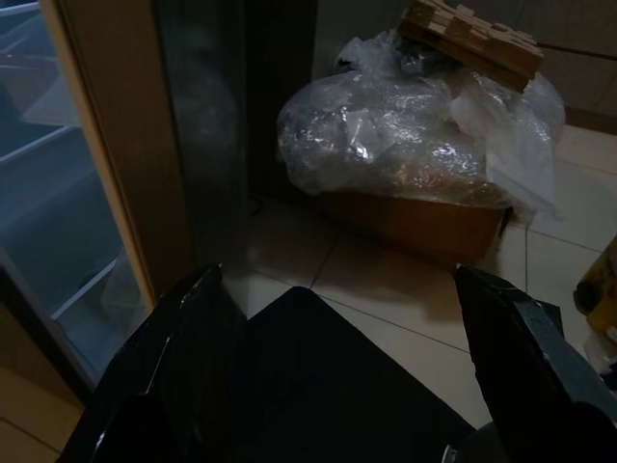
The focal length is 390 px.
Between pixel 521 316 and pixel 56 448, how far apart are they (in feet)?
3.016

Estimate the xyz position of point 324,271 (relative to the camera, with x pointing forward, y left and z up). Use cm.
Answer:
(111.0, -4.0, -12.3)

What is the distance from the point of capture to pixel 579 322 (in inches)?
41.98

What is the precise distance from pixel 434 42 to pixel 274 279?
0.723m

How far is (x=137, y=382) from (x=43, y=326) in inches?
25.22

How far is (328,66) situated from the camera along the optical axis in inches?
40.12

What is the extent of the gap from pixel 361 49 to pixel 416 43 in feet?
0.511

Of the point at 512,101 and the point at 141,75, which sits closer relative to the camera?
the point at 141,75

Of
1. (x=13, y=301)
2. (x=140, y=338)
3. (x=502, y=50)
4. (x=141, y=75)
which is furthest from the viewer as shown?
(x=502, y=50)

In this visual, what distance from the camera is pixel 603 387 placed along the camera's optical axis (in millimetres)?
65

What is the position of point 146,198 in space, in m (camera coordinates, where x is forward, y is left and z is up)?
(0.330, 0.143, 0.027)

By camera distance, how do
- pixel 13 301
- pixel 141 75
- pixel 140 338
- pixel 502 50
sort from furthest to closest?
1. pixel 502 50
2. pixel 13 301
3. pixel 141 75
4. pixel 140 338

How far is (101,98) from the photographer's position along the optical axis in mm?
271

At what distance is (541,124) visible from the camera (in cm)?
97.8

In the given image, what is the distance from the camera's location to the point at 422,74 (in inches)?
37.78

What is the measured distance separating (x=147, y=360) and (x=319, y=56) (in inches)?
39.41

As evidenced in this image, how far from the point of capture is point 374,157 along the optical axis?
0.883m

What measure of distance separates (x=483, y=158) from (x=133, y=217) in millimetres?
814

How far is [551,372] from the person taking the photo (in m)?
0.069

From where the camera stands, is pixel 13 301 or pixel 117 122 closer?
pixel 117 122

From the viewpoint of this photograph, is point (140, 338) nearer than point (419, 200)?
Yes

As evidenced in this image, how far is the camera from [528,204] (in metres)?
0.880

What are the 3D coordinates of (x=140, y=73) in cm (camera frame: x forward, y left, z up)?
(26.7, 12.0, 10.9)
